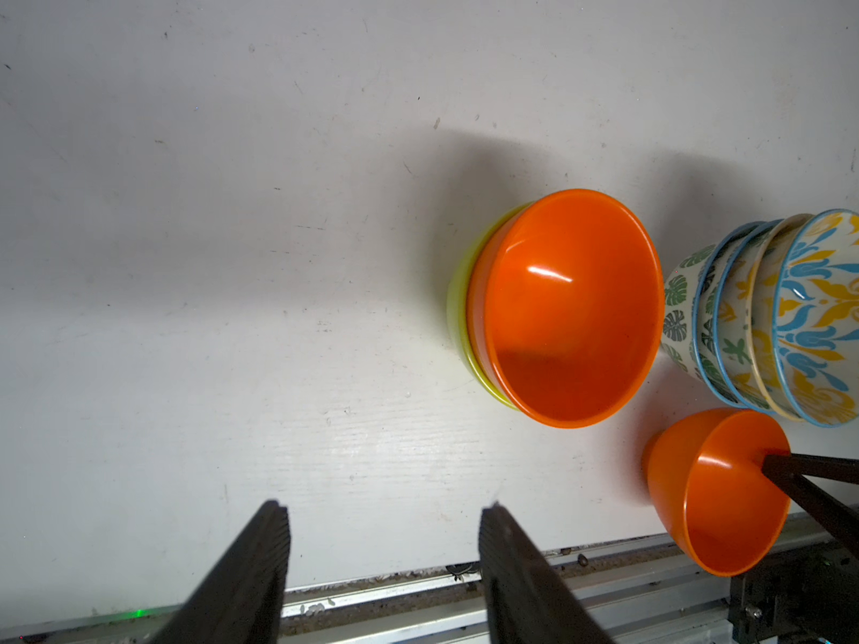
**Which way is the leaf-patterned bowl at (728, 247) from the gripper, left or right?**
Right

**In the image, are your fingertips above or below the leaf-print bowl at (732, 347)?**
Below

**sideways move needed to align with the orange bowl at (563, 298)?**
11.1 centimeters to the right

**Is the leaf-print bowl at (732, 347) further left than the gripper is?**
No

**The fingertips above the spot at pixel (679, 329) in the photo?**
No

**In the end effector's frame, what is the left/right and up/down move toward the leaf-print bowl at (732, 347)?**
21.5 centimeters to the right, then 3.0 centimeters down

